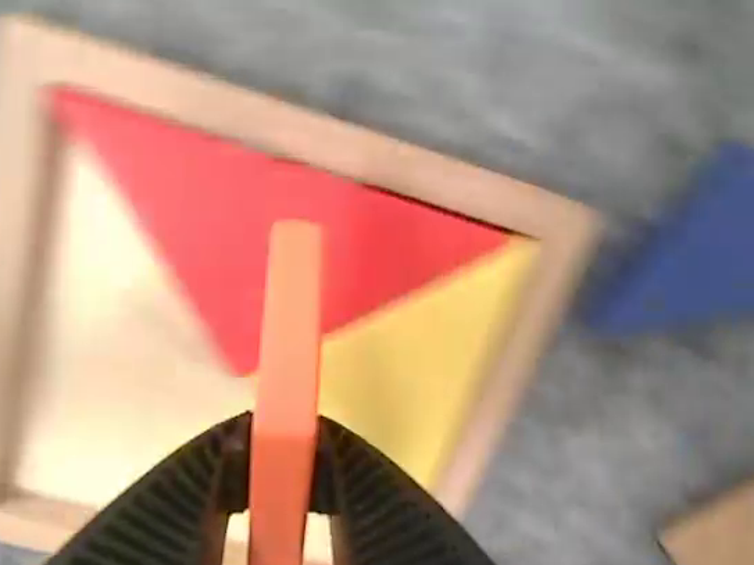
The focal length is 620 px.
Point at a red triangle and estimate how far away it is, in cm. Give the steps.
Location: (208, 195)
Edge pixels: (220, 349), (282, 160)
Size in the image = √((282 - 220)² + (349 - 160)²) = 199 px
True size ≈ 4.2 cm
Distance from the camera = focal length · true size / size in the image = 620 · 4.2 / 199 = 13.1 cm
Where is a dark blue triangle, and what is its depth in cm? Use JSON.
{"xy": [688, 276], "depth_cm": 13.3}
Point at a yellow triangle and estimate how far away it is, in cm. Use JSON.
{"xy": [403, 371], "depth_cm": 14.1}
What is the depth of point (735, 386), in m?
0.15
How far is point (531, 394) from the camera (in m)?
0.15
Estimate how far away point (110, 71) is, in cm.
11.9
